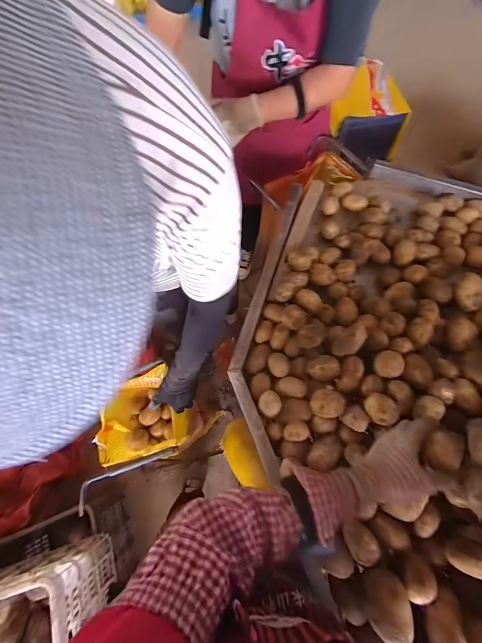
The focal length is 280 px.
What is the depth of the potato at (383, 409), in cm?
48.7
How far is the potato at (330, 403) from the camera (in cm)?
51.0
